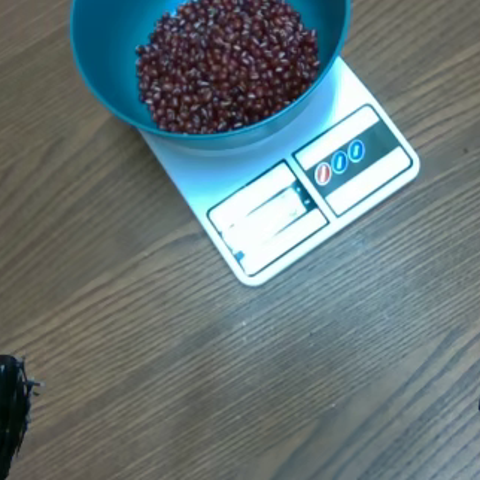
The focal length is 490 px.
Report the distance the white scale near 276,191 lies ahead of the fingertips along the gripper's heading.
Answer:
10 in.
